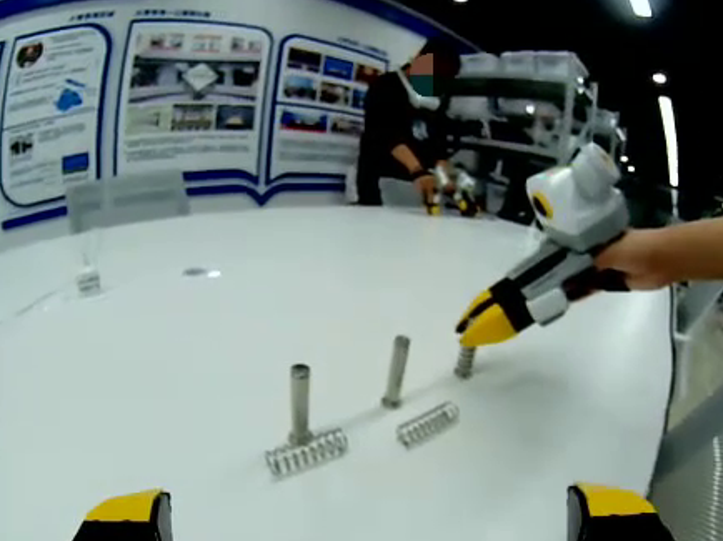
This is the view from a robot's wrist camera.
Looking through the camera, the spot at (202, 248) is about 25.5 in away.
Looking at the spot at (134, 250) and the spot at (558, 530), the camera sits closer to the spot at (558, 530).
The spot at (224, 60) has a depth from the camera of 72.0 in.
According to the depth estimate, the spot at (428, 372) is 12.4 in from the camera.
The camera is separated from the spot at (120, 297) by 15.9 in.
